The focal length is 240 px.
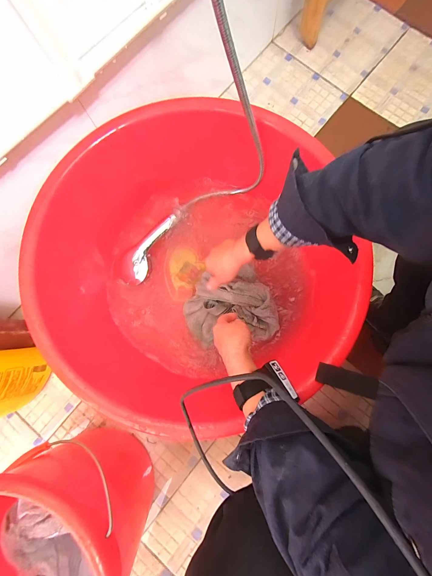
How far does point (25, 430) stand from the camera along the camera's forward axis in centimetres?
57.3

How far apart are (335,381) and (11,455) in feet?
2.333

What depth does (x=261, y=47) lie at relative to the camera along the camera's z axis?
0.679 meters

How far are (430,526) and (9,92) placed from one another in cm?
60.0

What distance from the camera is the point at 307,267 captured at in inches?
21.40

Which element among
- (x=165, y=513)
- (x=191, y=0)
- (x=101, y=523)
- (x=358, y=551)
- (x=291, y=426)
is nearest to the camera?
(x=358, y=551)

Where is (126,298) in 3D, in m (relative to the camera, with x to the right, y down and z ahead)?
(-0.215, 0.025, 0.585)

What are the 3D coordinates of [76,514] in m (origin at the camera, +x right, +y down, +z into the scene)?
(-0.166, 0.273, 0.293)

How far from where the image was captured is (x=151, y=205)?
62.4cm

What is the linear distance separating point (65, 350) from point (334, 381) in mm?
444

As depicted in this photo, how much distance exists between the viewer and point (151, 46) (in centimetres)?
43.3

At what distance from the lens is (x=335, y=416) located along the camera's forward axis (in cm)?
53.8

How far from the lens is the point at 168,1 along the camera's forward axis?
1.269ft

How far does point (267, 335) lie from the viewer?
536 mm

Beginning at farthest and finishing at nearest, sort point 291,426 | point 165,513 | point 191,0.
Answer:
1. point 165,513
2. point 191,0
3. point 291,426

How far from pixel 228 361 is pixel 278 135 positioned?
1.381 ft

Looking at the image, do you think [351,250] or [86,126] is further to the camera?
[86,126]

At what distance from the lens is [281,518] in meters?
0.222

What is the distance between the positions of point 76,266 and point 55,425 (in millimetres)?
376

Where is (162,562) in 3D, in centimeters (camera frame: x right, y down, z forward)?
(-11.0, 57.4, 49.9)

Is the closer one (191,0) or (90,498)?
(90,498)

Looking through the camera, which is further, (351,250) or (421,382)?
(351,250)

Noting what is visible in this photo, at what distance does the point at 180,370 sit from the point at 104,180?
1.506 ft
